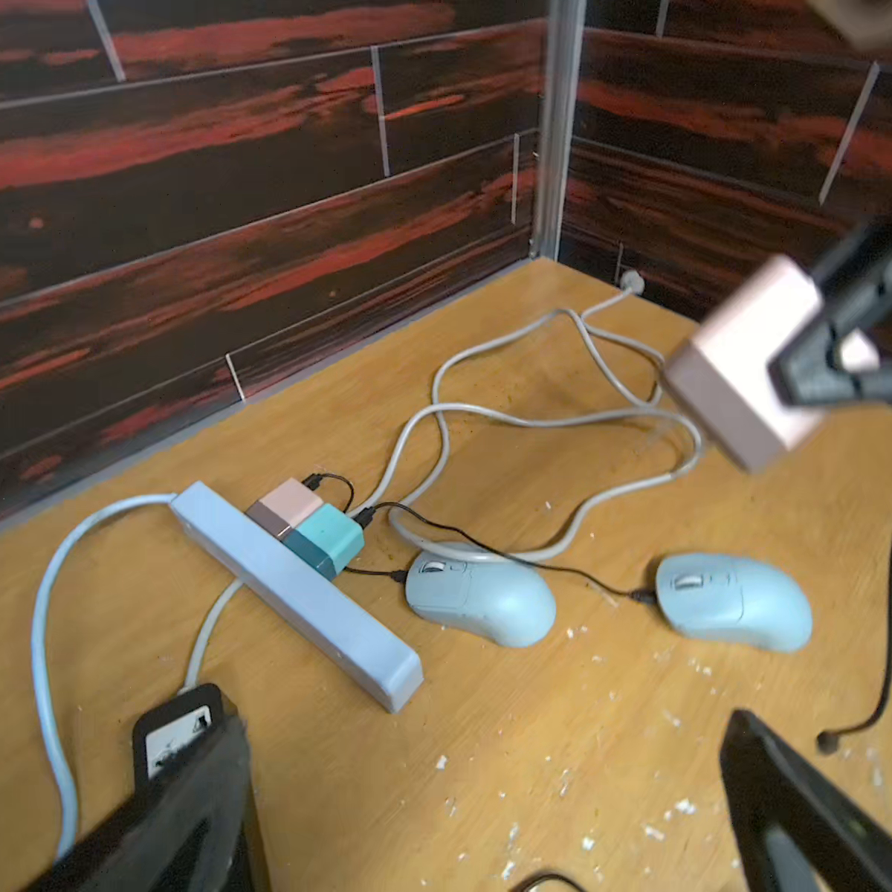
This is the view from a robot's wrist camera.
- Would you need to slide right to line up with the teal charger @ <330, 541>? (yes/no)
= No.
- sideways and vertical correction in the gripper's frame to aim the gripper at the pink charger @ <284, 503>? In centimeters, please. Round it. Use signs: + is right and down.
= -14, 11
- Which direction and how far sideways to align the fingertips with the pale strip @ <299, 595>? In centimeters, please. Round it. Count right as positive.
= -11
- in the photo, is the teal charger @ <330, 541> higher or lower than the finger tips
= Higher.
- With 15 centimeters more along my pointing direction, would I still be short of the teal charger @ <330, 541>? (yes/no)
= Yes.
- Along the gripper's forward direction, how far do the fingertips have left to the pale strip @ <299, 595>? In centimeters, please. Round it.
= 19
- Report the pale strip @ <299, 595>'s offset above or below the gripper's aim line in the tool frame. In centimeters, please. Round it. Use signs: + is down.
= 14
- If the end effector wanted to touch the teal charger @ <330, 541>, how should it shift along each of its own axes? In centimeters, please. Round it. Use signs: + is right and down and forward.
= -10, 13, 23
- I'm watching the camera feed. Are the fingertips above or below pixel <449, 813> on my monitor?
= Above.
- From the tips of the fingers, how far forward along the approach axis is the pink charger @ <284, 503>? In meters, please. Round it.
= 0.26
